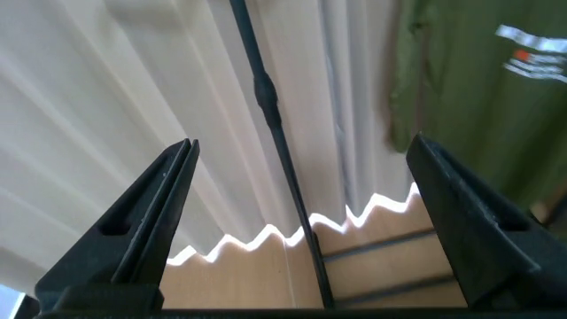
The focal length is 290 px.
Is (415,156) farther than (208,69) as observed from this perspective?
No

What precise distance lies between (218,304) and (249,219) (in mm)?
336

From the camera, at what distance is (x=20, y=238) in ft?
3.02

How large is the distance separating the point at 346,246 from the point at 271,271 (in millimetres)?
300

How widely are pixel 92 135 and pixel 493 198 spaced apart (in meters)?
0.80

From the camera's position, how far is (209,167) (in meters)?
0.83

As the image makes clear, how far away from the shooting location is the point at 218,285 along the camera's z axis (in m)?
1.11

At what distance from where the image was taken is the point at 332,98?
0.72m

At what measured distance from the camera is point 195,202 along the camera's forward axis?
1.00 metres

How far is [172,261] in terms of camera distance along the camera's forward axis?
122.4 centimetres

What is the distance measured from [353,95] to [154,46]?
46.0cm

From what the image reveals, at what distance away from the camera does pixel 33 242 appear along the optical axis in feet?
3.11

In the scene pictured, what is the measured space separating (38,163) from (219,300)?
730mm

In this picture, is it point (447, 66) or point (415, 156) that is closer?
point (415, 156)

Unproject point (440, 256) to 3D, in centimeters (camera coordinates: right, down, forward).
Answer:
(55.2, 33.8, 98.8)

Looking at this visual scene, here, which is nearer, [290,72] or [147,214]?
[147,214]

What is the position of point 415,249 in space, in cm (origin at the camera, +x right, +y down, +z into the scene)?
(48.1, 32.3, 102.3)

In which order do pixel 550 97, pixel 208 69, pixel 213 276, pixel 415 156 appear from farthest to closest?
pixel 213 276, pixel 208 69, pixel 550 97, pixel 415 156

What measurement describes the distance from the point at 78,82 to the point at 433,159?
70.7cm

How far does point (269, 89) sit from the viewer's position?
0.43m

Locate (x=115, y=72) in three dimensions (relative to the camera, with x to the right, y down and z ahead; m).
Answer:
(-0.348, -0.183, 0.609)

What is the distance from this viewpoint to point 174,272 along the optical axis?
3.900 feet

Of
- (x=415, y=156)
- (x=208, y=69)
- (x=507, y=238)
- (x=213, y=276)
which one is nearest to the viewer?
(x=507, y=238)
